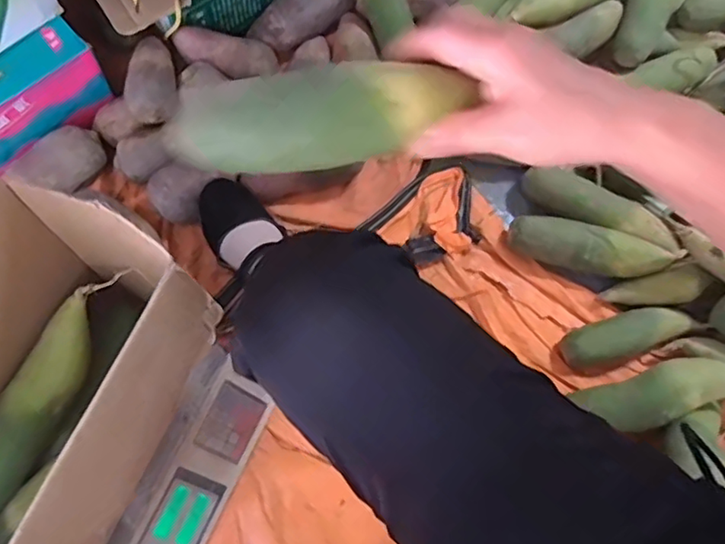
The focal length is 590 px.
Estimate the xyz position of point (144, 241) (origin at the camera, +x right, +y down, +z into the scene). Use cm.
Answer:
(-15.0, -2.1, 39.7)

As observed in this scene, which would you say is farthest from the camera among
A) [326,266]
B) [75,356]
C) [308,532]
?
[308,532]

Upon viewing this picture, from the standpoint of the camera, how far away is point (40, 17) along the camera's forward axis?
67.7 centimetres

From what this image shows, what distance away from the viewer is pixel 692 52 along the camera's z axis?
2.868 feet

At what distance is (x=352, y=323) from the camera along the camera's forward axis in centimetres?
32.6

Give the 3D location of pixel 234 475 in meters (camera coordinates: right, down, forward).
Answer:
(-0.150, 0.238, 0.685)

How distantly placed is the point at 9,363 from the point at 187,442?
205 millimetres

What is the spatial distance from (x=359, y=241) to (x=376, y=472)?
0.139 m

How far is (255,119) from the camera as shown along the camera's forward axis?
12.80 inches

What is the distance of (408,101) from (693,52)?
72.5cm

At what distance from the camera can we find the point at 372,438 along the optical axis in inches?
13.79

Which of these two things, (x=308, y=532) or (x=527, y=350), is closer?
(x=308, y=532)

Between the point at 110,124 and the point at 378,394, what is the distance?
1.966 ft

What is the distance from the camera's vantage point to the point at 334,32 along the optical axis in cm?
86.5

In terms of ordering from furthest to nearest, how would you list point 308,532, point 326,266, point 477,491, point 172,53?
point 172,53 > point 308,532 > point 477,491 > point 326,266

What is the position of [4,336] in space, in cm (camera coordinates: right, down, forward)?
(-30.4, 5.5, 47.8)

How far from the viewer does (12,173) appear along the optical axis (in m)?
0.698

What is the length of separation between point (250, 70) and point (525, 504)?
0.646 meters

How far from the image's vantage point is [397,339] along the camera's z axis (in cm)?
33.9

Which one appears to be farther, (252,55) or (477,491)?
(252,55)

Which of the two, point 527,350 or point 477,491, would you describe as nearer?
point 477,491

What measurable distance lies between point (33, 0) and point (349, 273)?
58.5 cm

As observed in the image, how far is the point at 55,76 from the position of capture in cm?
72.4
